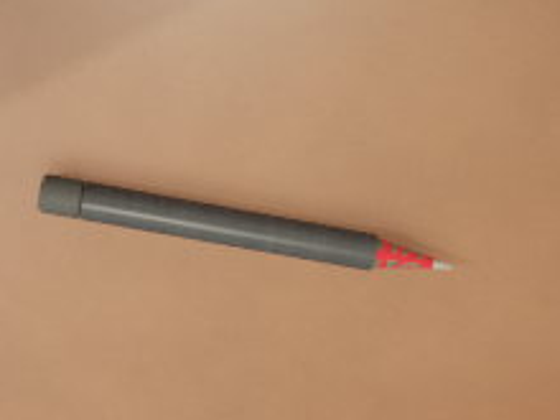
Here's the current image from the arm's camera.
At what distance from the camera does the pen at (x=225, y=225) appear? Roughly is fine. 25cm.
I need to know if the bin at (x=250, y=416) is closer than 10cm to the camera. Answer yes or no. No.
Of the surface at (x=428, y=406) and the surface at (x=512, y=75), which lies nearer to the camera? The surface at (x=512, y=75).
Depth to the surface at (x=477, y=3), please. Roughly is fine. 24cm.
